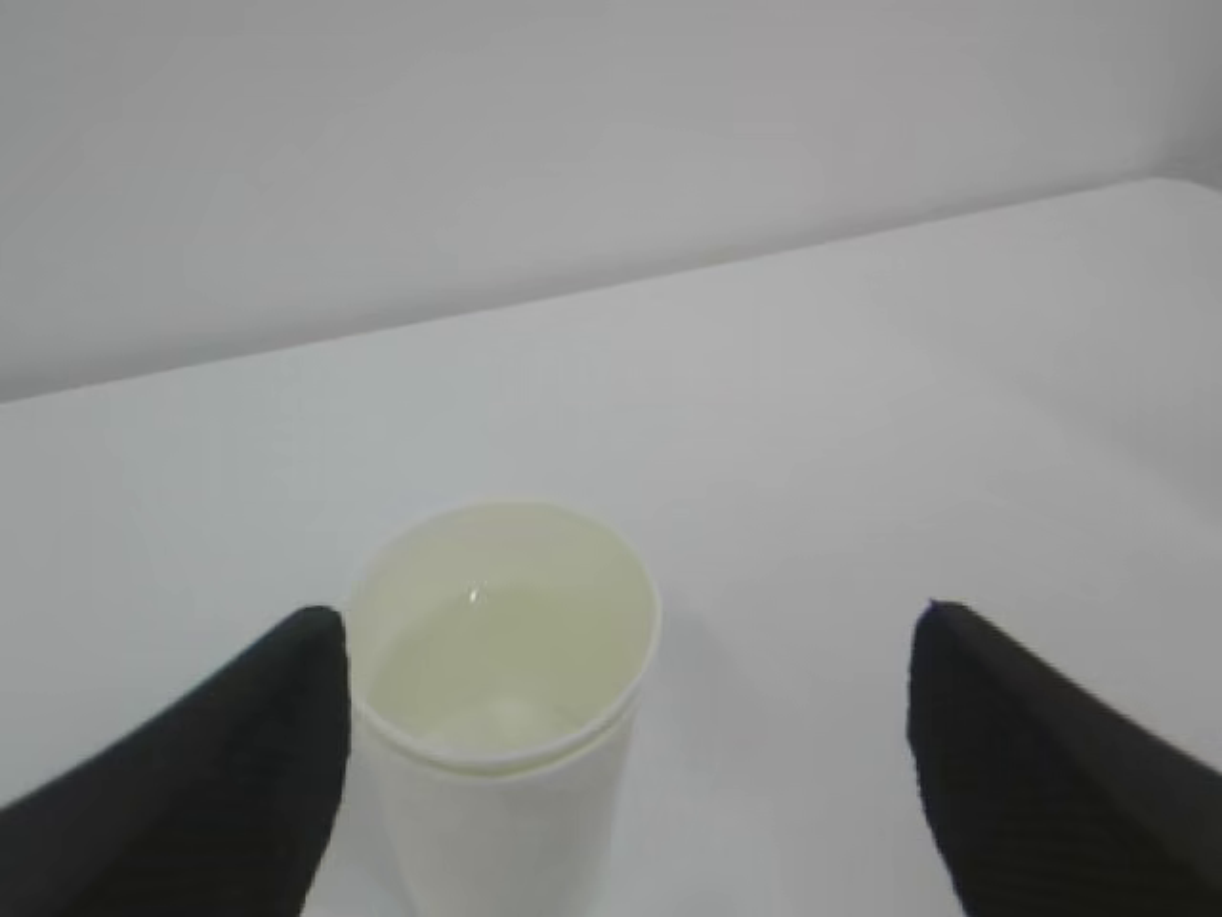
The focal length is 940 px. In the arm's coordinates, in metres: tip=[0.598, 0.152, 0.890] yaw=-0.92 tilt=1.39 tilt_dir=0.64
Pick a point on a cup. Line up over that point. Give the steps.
Cup: at (506, 621)
Spot straight below the gripper: below the picture
Error right in the picture ~ -0.026 m
Error up in the picture ~ 0.100 m
Picture right, in the arm's axes = (cos(yaw), sin(yaw)) = (cos(-0.92), sin(-0.92)) = (0.606, -0.796)
Picture up, in the arm's axes = (-sin(yaw), cos(yaw)) = (0.796, 0.606)
Move = error right * picture right + error up * picture up = -0.026 * (0.606, -0.796) + 0.100 * (0.796, 0.606) = (0.064, 0.081) m
Goal = tip + move = (0.598, 0.152) + (0.064, 0.081) = (0.662, 0.233) m
Distance to move = sqrt(0.064**2 + 0.081**2) = 0.103 m
Lined up already (within 0.02 m)? 0.103 >= 0.02, so no
